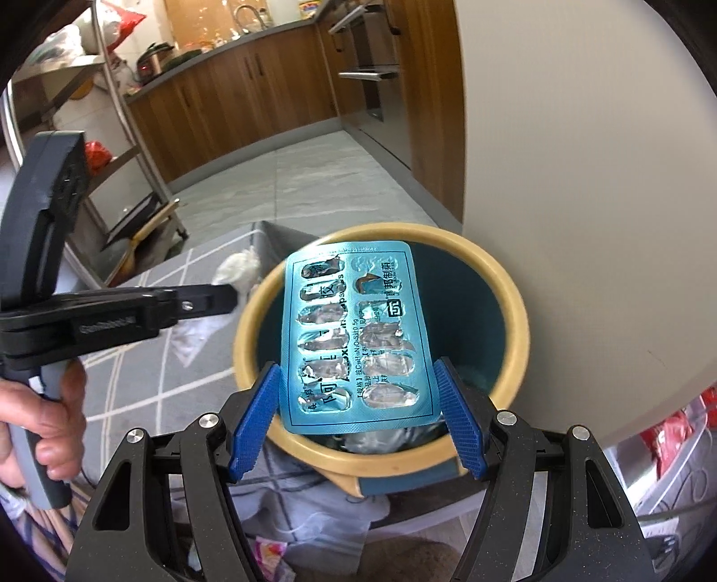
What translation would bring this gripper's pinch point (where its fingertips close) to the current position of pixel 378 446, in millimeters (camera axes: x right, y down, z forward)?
(18, 111, 114)

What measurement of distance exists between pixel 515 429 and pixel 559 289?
6.75 inches

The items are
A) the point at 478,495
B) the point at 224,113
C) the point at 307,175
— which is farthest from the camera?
the point at 224,113

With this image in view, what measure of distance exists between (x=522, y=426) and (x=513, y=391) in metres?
0.11

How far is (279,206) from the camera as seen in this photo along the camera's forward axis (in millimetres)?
945

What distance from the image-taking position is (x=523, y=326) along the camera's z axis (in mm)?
192

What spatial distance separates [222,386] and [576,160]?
13.83 inches

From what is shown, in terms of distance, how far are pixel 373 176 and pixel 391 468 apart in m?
0.99

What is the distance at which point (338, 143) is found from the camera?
1.31 metres

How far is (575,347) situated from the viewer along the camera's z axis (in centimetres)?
17.4

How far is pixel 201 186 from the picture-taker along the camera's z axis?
138.8cm

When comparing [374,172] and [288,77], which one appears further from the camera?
[288,77]

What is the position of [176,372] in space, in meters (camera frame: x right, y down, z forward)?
(-0.212, 0.089, 0.263)

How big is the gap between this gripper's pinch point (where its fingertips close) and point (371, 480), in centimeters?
8.1

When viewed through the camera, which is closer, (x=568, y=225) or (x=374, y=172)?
(x=568, y=225)

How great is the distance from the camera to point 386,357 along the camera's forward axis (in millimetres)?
114

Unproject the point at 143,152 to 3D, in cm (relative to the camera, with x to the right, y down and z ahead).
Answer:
(-78.5, -52.4, 67.0)

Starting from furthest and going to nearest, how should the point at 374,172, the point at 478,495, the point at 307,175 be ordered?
1. the point at 307,175
2. the point at 374,172
3. the point at 478,495

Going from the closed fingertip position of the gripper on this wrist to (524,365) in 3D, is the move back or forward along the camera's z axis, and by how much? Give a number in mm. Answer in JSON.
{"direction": "forward", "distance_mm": 42}

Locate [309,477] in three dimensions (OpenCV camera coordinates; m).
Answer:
(-0.044, 0.159, 0.204)

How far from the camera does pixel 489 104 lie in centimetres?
17.7

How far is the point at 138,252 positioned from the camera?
0.70 meters

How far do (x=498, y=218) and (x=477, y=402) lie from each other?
21.9 centimetres

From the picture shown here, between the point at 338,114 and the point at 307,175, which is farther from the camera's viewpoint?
the point at 338,114

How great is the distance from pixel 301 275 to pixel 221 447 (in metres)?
0.09

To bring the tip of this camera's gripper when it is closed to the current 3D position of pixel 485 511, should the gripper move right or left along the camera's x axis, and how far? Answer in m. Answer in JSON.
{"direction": "right", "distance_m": 0.027}

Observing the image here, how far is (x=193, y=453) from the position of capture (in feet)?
0.19
